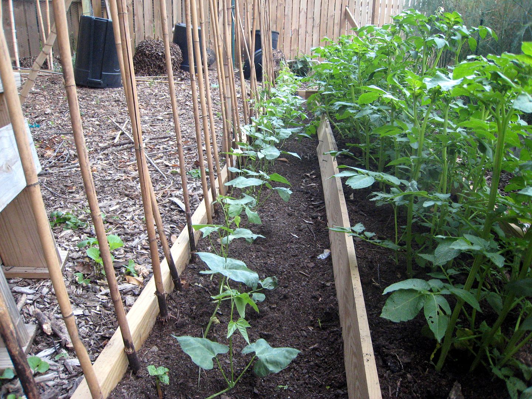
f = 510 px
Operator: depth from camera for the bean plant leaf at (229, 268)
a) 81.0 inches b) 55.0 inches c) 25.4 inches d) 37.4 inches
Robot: d) 37.4 inches
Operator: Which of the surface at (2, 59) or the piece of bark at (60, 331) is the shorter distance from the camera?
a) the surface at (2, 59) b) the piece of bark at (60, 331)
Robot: a) the surface at (2, 59)
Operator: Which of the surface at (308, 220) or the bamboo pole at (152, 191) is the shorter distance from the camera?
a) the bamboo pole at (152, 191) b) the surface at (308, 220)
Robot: a) the bamboo pole at (152, 191)
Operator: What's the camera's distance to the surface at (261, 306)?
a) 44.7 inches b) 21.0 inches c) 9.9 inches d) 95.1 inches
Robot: a) 44.7 inches
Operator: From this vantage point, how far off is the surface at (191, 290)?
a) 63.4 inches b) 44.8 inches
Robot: b) 44.8 inches
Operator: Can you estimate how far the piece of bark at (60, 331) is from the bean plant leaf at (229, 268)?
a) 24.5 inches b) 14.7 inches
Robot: b) 14.7 inches
